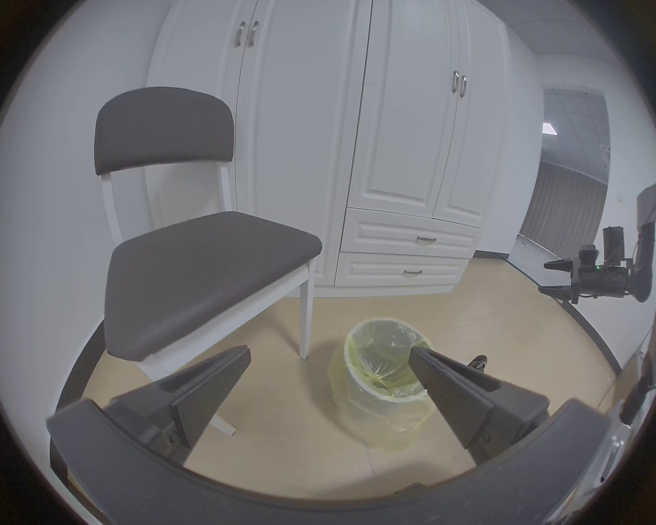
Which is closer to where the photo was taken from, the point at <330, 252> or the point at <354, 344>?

The point at <354, 344>

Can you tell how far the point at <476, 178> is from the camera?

~0.626 meters

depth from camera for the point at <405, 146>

~0.543 meters

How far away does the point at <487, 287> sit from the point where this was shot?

~1.107 meters

